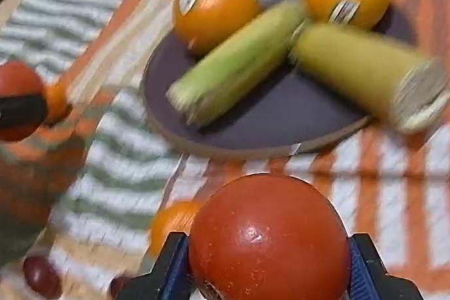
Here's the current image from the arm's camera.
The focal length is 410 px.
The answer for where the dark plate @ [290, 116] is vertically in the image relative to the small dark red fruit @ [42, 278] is up.
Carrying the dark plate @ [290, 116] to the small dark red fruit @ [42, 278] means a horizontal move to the left in the frame.
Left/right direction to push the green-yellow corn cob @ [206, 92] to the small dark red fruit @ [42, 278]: left.
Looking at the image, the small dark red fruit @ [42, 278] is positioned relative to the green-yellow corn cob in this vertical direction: down.
